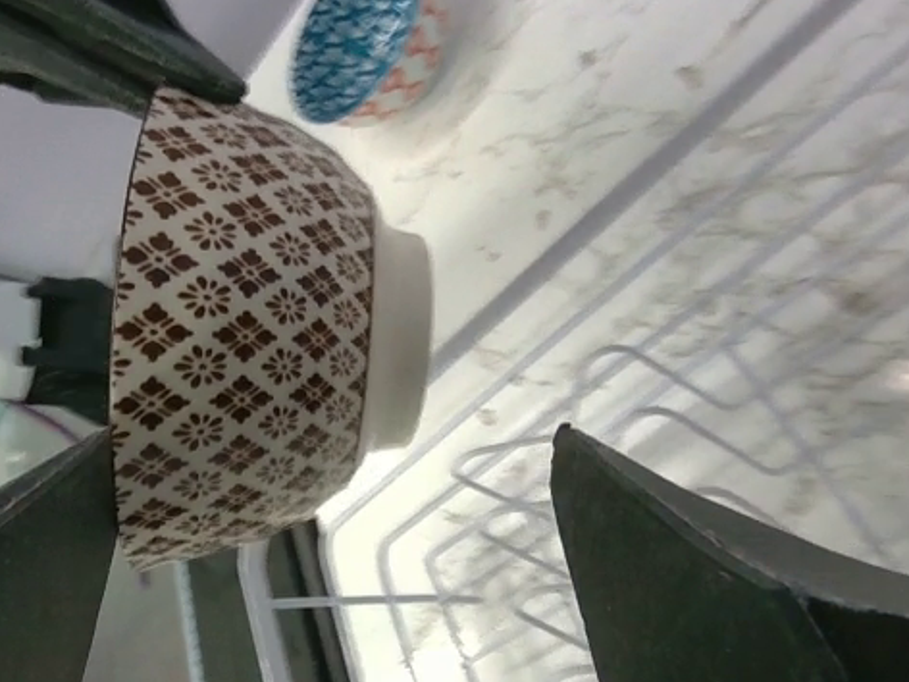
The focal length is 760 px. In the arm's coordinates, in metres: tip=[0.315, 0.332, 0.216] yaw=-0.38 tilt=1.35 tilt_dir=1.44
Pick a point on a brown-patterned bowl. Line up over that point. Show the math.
Brown-patterned bowl: pixel (270, 343)
Going straight down, the gripper lands at: (337, 450)
Error right in the picture ≈ 0.004 m
Error up in the picture ≈ 0.016 m
Picture right, in the arm's axes = (cos(yaw), sin(yaw)) = (cos(-0.38), sin(-0.38)) = (0.929, -0.371)
Picture up, in the arm's axes = (-sin(yaw), cos(yaw)) = (0.371, 0.929)
Move = error right * picture right + error up * picture up = 0.004 * (0.929, -0.371) + 0.016 * (0.371, 0.929) = (0.010, 0.013) m
Goal = tip + move = (0.315, 0.332) + (0.010, 0.013) = (0.325, 0.345) m
Distance to move = sqrt(0.010^2 + 0.013^2) = 0.016 m
Lined up already (within 0.02 m)? 0.016 < 0.02, so yes
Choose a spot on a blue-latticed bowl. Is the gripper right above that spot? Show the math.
Blue-latticed bowl: pixel (364, 58)
Going straight down, the gripper lands at: (337, 450)
Error right in the picture ≈ -0.169 m (as if seen from straight overhead; perspective puts the point's pixel right of the landing spot)
Error up in the picture ≈ 0.320 m
Picture right, in the arm's axes = (cos(yaw), sin(yaw)) = (cos(-0.38), sin(-0.38)) = (0.929, -0.371)
Picture up, in the arm's axes = (-sin(yaw), cos(yaw)) = (0.371, 0.929)
Move = error right * picture right + error up * picture up = -0.169 * (0.929, -0.371) + 0.320 * (0.371, 0.929) = (-0.038, 0.360) m
Goal = tip + move = (0.315, 0.332) + (-0.038, 0.360) = (0.277, 0.692) m
Distance to move = sqrt((-0.038)^2 + 0.360^2) = 0.362 m
Lined up (within 0.02 m)? 0.362 >= 0.02, so no
